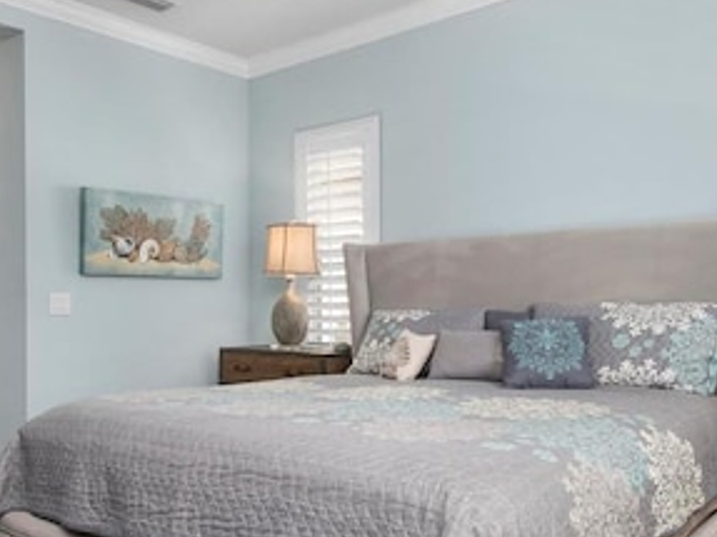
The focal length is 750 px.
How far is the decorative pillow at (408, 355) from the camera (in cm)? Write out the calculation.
Endpoints: (419, 332), (398, 381)
Actual span ≈ 25.7 cm
Span in the image = √((419 - 398)² + (381 - 332)²) = 53 px
Distance = focal length · actual span / span in the image = 750 · 25.7 / 53 = 363.7 cm
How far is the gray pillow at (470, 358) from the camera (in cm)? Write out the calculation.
Endpoints: (430, 359), (504, 358)
Actual span ≈ 34.3 cm
Span in the image = √((504 - 430)² + (359 - 358)²) = 74 px
Distance = focal length · actual span / span in the image = 750 · 34.3 / 74 = 347.6 cm
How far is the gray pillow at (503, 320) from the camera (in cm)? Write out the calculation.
Endpoints: (483, 317), (532, 317)
Actual span ≈ 23.8 cm
Span in the image = 532 - 483 = 49 px
Distance = focal length · actual span / span in the image = 750 · 23.8 / 49 = 364.3 cm
